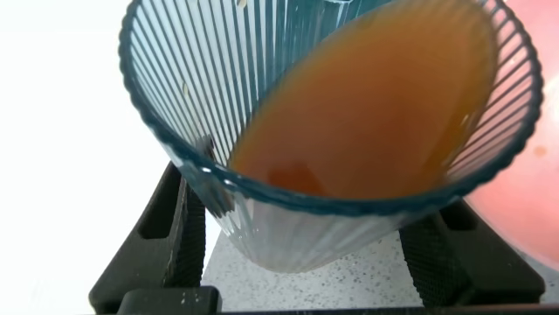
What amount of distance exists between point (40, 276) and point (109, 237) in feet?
0.283

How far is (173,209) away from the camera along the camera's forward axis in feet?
0.287

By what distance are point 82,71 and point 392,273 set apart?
14.03 inches

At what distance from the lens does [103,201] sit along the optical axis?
35.2 centimetres

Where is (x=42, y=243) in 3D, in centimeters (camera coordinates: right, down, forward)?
(-27.7, 10.4, 33.4)

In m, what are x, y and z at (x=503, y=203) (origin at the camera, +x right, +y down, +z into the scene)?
(0.110, 0.022, 0.133)

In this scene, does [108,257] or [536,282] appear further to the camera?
[108,257]

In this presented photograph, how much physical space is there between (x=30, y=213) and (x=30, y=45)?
0.597 feet

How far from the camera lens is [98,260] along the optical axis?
0.374 metres

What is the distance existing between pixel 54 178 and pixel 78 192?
0.030m

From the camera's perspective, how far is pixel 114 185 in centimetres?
35.1

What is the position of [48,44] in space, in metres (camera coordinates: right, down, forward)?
(-0.224, -0.111, 0.277)

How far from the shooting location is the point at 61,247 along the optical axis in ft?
1.136

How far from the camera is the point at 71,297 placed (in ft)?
1.227

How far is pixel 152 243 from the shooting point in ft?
0.245

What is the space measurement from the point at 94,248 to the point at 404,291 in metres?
0.369

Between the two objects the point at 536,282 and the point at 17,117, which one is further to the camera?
the point at 17,117

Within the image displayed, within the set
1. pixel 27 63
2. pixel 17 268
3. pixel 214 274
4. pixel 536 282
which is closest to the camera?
pixel 536 282

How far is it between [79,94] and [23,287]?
24.9 centimetres

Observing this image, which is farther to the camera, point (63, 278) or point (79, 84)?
point (63, 278)

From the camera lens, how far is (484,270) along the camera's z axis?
0.067 m

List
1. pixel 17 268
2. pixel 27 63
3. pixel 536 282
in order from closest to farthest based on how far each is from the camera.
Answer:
pixel 536 282 < pixel 27 63 < pixel 17 268

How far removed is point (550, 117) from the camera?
0.153 m
